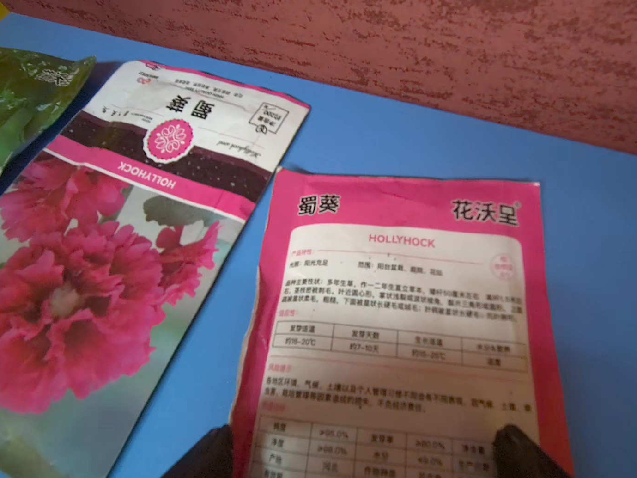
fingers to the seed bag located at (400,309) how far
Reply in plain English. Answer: I'd put it at 4.3 cm.
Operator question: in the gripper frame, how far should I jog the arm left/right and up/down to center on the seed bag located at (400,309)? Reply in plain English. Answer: Move the gripper 1.4 cm to the right and 2.6 cm up.
